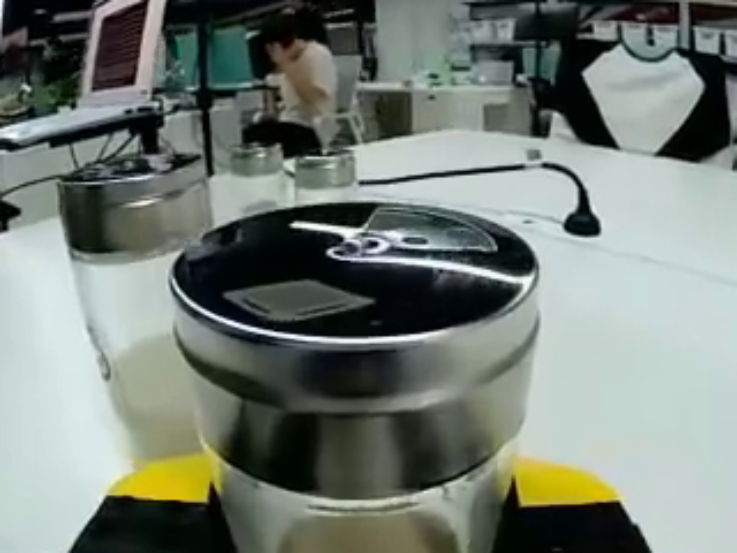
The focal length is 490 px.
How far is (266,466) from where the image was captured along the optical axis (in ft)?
0.20

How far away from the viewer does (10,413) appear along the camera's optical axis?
0.20 meters

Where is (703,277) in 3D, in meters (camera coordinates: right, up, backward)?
(0.271, -0.006, -0.327)

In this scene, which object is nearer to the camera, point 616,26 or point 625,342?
point 625,342

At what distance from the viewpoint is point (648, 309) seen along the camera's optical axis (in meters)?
0.29

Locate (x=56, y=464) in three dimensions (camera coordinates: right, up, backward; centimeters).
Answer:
(-13.9, -8.7, -17.5)

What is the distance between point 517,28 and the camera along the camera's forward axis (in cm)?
339.0

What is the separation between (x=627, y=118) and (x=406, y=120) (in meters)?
2.63

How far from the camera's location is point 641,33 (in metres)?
3.73

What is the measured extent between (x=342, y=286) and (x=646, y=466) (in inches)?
6.96

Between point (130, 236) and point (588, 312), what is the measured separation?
270 millimetres

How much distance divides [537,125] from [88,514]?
13.655 ft

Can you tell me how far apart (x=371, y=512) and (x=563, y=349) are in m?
0.22

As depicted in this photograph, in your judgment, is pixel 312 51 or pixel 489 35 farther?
pixel 489 35

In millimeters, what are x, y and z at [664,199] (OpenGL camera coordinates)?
(385, 94, -544)

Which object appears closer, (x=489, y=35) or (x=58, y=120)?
(x=58, y=120)

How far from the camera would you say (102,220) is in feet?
0.43

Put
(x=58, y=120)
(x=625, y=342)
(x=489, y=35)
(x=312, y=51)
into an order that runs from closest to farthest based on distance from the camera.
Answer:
(x=625, y=342), (x=58, y=120), (x=312, y=51), (x=489, y=35)

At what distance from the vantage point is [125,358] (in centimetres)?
14.6

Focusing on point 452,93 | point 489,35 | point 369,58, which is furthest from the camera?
point 369,58

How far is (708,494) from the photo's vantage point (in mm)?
146

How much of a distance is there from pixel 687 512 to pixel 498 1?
5.62m

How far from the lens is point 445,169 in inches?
27.84
